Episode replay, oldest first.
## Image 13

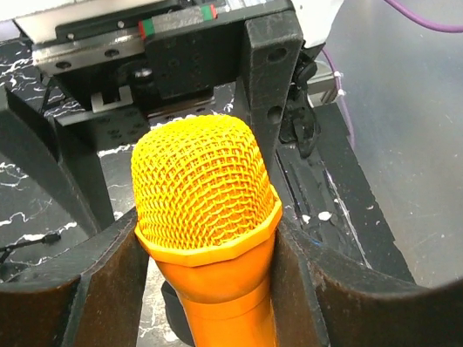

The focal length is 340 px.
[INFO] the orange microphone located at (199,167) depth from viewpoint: 10.0 centimeters
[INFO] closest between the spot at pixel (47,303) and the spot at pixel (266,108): the spot at pixel (47,303)
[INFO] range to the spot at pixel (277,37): 12.9 centimeters
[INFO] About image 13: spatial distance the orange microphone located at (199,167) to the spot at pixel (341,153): 49.9 centimeters
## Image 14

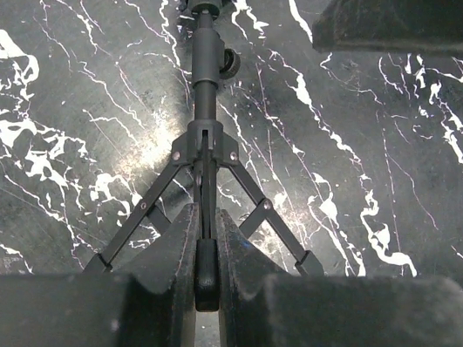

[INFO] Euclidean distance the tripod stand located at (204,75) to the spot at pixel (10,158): 17.3 centimeters
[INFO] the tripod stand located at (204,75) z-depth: 21.7 centimeters
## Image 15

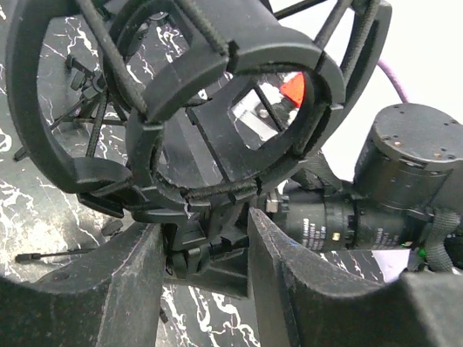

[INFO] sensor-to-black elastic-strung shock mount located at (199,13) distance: 7.1 centimeters
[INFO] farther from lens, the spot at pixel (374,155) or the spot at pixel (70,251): the spot at pixel (70,251)
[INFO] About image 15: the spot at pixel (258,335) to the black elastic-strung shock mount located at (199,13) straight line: 6.3 centimeters
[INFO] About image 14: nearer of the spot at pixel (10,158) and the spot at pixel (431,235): the spot at pixel (10,158)
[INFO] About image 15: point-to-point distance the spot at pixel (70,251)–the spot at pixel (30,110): 34.0 centimeters
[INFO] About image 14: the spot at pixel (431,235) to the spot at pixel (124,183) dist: 29.5 centimeters
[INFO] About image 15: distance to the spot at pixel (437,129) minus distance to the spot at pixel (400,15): -39.7 centimeters
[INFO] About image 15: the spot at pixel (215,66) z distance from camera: 7.5 centimeters
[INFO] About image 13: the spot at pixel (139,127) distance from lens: 19.3 centimeters
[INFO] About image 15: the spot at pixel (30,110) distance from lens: 8.1 centimeters
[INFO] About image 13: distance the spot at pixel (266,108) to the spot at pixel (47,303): 12.5 centimeters
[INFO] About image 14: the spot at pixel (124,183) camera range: 28.0 centimeters
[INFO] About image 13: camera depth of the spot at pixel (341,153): 56.2 centimeters
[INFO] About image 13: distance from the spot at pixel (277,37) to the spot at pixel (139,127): 9.8 centimeters
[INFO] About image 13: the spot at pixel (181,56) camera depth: 14.0 centimeters
